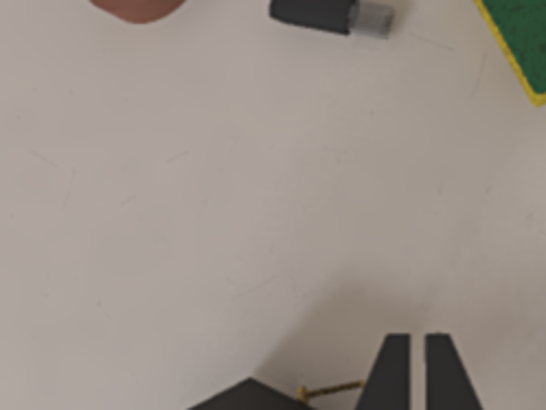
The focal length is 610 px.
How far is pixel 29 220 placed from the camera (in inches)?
11.30

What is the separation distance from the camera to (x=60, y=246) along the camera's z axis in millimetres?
279

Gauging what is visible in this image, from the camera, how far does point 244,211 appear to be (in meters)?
0.242

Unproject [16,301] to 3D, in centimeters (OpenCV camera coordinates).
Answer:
(-13.0, 4.7, 29.0)

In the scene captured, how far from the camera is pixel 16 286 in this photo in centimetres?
29.0

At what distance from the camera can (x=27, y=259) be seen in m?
0.287

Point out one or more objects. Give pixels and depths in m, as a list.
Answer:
- bolt [308, 395]: 0.224 m
- plug [330, 12]: 0.220 m

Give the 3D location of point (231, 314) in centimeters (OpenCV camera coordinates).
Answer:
(-1.7, 4.3, 24.3)

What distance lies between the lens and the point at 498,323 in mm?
203

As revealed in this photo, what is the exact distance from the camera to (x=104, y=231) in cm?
26.8

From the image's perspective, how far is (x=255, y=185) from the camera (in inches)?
9.47
